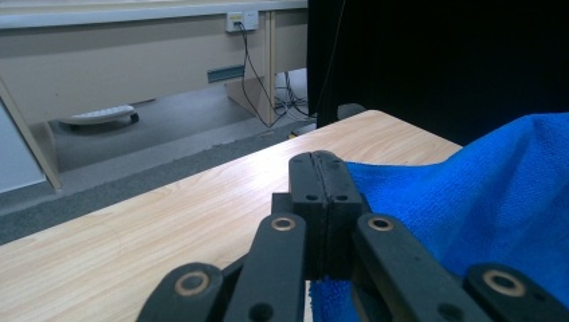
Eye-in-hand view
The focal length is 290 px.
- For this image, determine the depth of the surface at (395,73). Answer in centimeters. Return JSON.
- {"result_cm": 143.4}
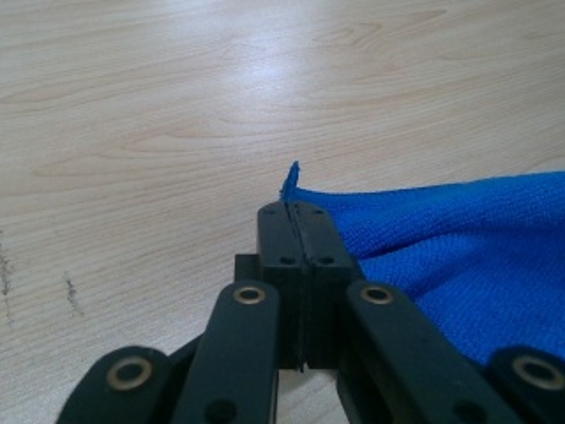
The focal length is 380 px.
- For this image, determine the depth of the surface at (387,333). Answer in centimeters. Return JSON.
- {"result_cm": 6.3}
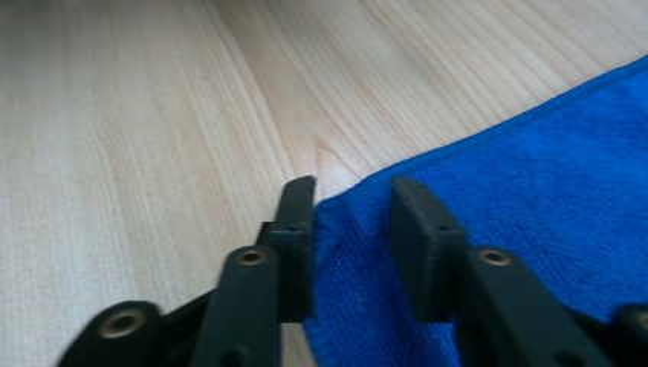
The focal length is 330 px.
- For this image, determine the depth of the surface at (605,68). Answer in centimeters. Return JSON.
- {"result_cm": 14.8}
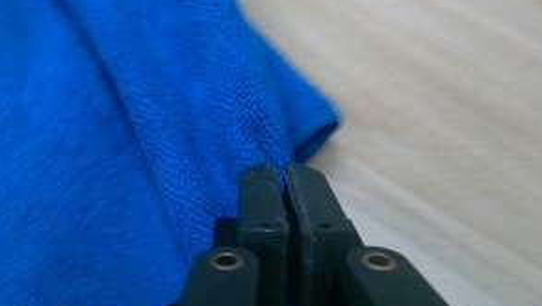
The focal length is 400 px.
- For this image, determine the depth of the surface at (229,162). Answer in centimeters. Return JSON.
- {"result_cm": 11.5}
